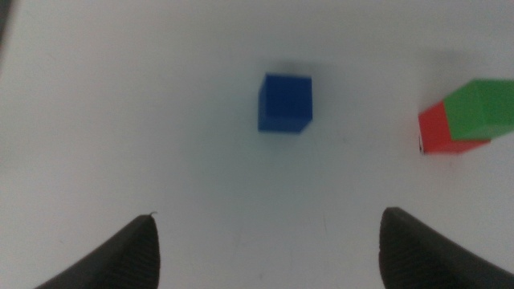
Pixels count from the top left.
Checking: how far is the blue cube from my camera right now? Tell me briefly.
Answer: The blue cube lies at roughly 384 mm from the camera.
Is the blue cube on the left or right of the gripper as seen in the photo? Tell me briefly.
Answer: Aligning the TCP with the blue cube requires a shift to the right.
